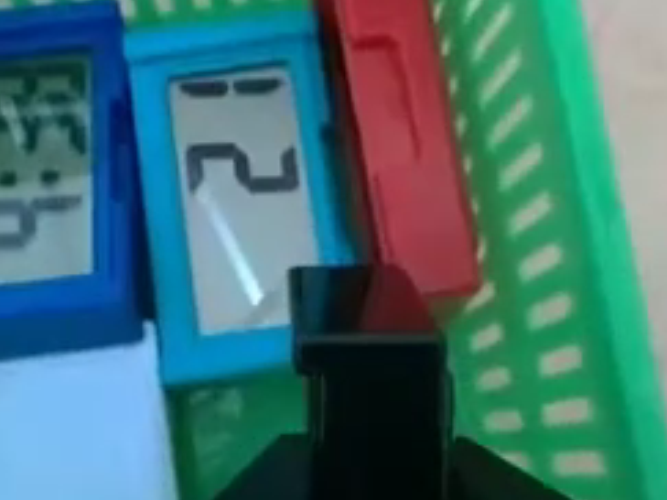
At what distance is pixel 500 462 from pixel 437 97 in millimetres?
60

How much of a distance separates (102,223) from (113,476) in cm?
3.7

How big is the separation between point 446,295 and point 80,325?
52 millimetres

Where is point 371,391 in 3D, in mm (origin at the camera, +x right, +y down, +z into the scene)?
(3, 13, 81)

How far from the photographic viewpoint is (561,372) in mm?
117

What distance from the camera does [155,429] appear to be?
0.416 ft

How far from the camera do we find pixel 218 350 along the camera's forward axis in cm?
13.0

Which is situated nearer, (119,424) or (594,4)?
(119,424)

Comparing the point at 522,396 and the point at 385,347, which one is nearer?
the point at 385,347

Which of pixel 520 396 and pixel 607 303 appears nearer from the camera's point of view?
pixel 607 303

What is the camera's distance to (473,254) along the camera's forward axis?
0.120 m

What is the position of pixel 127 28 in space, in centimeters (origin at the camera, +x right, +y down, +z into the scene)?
(-3.5, -3.7, 15.0)

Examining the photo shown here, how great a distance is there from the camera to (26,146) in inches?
5.36

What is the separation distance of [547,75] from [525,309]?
0.103ft

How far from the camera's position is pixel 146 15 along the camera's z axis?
0.150 meters

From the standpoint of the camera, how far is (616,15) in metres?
0.177

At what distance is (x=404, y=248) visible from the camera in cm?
12.2

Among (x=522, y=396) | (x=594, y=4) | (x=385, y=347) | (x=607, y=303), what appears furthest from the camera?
(x=594, y=4)

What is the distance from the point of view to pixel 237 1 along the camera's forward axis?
150mm

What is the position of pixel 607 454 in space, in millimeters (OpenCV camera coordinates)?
(33, 25, 109)

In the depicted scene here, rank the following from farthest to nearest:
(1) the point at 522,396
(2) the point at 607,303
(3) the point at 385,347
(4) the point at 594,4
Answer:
1. (4) the point at 594,4
2. (1) the point at 522,396
3. (2) the point at 607,303
4. (3) the point at 385,347

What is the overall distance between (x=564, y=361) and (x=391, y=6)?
0.181 feet
